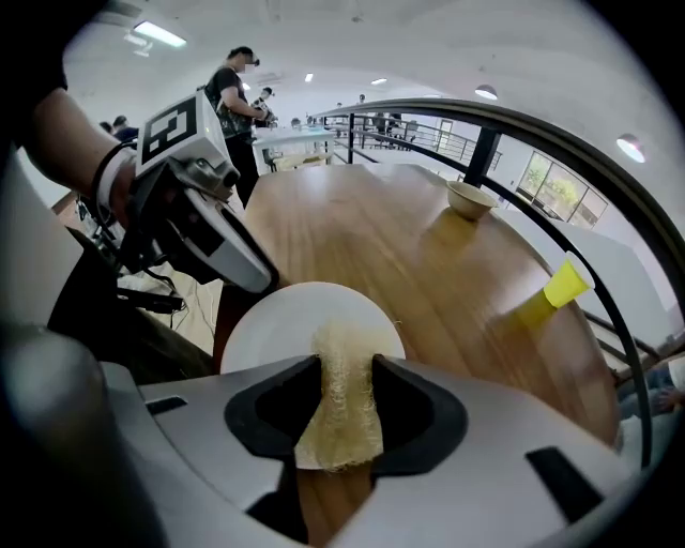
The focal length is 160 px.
> Find a plate. Give the pixel, then the depth in cm.
(x=280, y=322), 14.0cm
